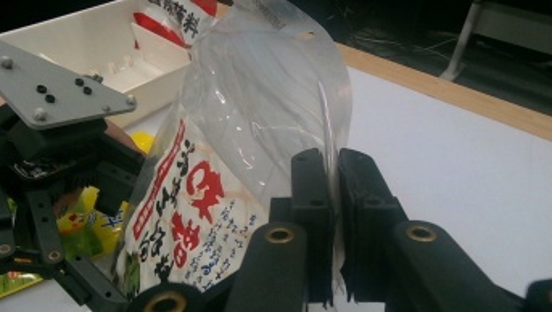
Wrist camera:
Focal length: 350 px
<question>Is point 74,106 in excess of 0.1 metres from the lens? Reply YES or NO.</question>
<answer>YES</answer>
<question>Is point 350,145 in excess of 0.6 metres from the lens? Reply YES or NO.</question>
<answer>NO</answer>
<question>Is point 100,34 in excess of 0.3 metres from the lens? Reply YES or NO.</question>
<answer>YES</answer>
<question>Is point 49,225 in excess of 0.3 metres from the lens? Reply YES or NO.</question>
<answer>NO</answer>
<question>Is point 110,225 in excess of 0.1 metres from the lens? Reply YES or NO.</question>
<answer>YES</answer>
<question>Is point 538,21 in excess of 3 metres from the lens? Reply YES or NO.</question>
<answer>NO</answer>
